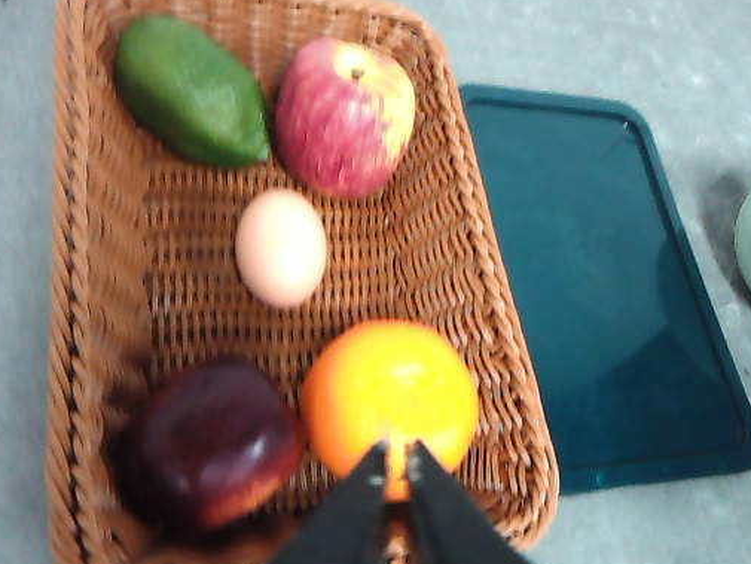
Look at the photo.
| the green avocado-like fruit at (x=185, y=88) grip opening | 2.1 inches |
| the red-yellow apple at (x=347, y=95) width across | 2.6 inches |
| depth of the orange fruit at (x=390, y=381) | 10.8 inches |
